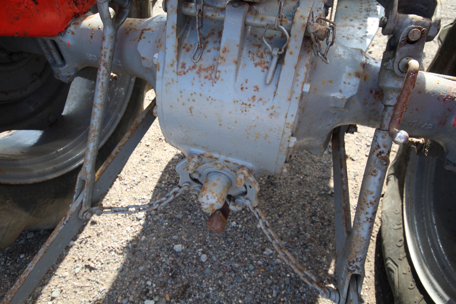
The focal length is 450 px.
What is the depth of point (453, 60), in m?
1.26
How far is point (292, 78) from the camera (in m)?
0.89
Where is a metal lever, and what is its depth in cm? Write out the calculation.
Position in the image: (403, 100)
Edges: (394, 142), (410, 58)
Apparent size = sqrt((410 - 394)^2 + (142 - 58)^2) = 86 px
True size ≈ 16.5 cm
Distance from the camera = focal length * true size / apparent size = 450 * 16.5 / 86 = 86.3 cm
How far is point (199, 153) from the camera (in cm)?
104.2
